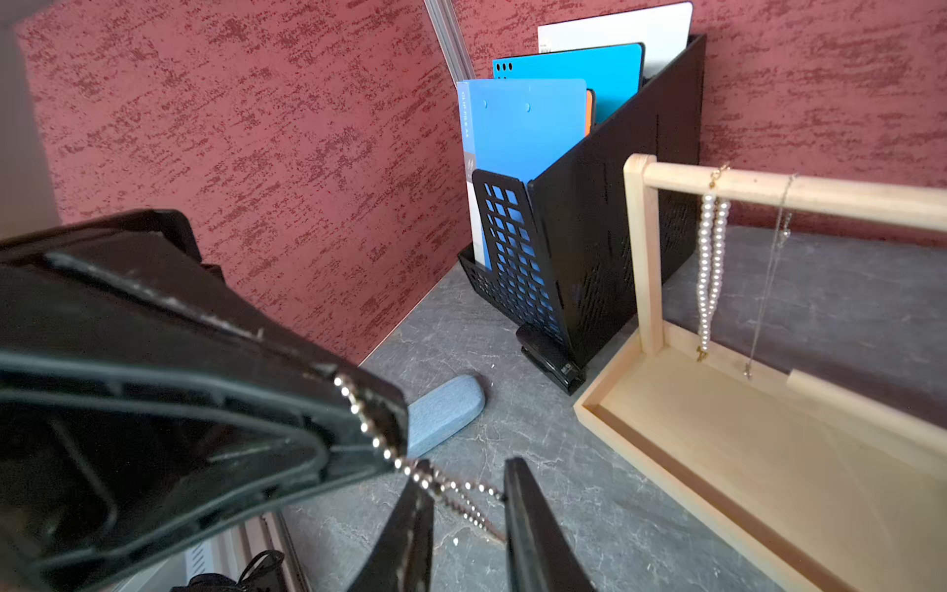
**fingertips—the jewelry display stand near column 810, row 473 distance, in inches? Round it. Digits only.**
15

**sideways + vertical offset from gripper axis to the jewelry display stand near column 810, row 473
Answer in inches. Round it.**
12 to the right; 7 down

